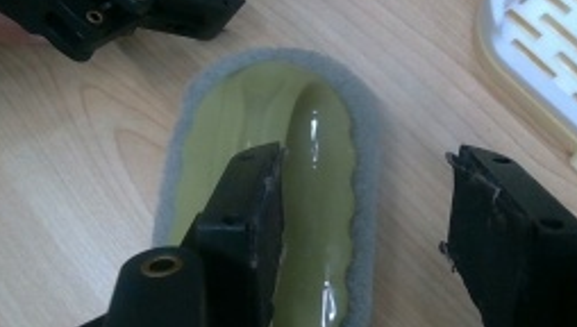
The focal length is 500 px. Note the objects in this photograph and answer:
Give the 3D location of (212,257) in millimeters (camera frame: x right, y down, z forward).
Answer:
(-12, 15, 78)

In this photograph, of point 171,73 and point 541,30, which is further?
point 171,73

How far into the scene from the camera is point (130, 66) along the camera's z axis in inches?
8.78

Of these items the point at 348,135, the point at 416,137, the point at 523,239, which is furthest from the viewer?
the point at 416,137

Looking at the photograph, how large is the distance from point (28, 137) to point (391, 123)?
15.5 cm

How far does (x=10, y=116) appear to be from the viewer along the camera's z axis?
22.2 cm

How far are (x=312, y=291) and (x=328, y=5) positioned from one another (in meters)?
0.130

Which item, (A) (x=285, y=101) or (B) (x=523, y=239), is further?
(A) (x=285, y=101)

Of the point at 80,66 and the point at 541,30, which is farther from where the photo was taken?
the point at 80,66

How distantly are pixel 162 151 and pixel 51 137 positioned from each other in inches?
1.96

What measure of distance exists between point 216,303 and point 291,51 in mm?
131

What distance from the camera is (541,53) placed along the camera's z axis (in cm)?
19.1

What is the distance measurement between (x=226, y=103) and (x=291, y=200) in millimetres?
38

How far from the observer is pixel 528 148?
7.63 inches

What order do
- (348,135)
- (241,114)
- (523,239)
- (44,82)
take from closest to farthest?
1. (523,239)
2. (241,114)
3. (348,135)
4. (44,82)

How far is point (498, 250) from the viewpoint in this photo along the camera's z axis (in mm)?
83

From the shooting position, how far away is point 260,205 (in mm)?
84

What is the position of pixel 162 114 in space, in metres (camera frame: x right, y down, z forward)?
(-0.053, -0.021, 0.215)

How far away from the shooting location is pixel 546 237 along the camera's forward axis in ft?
0.234

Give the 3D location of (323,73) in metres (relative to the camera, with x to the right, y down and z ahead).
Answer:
(0.014, -0.034, 0.186)

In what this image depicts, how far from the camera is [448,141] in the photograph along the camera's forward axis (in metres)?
0.198

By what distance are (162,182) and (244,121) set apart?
5.2cm

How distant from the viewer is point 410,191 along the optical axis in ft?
0.636
